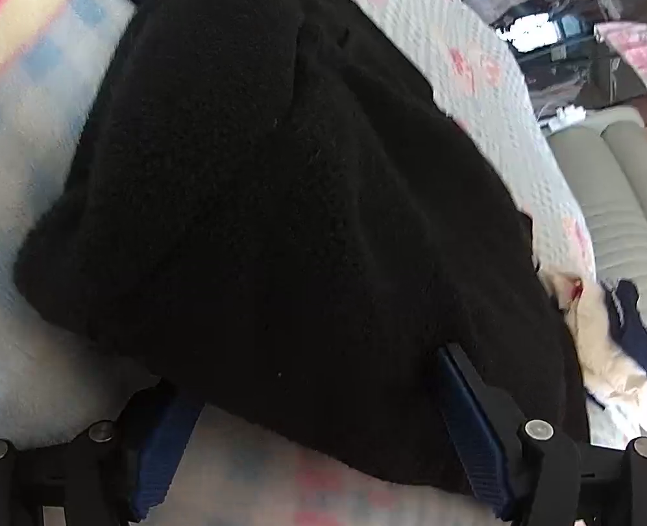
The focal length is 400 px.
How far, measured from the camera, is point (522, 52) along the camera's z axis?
188.4cm

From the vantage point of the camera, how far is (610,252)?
39.95 inches

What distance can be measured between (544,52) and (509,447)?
98.65 inches

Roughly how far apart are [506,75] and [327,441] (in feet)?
4.184

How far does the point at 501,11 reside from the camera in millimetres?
1745

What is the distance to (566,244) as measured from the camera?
783mm

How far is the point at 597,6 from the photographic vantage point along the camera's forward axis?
59.72 inches

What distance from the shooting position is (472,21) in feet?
3.325

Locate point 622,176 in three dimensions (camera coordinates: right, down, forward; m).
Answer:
(1.147, -0.313, 1.188)

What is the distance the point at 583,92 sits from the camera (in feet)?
6.151

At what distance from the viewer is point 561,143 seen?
1411 millimetres

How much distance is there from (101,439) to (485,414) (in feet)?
0.271

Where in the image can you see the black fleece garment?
(275, 179)

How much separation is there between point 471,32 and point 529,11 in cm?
126.3

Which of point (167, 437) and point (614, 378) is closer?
point (167, 437)

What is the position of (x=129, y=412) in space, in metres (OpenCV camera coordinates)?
(-0.043, 0.034, 0.077)

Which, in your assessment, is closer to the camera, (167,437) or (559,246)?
(167,437)

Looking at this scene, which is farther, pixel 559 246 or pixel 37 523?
pixel 559 246
